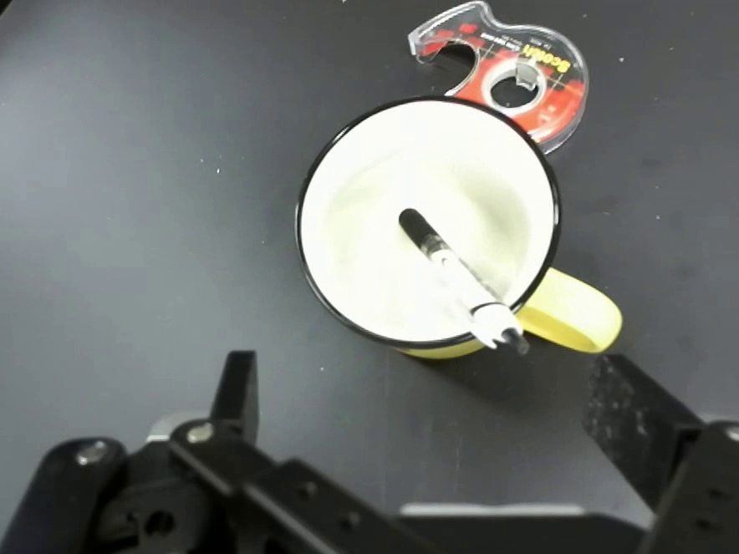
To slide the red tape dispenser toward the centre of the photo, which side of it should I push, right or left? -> right
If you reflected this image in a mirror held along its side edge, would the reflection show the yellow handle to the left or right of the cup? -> left
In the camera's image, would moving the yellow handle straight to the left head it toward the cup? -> yes
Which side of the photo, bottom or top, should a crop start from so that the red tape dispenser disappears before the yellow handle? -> top
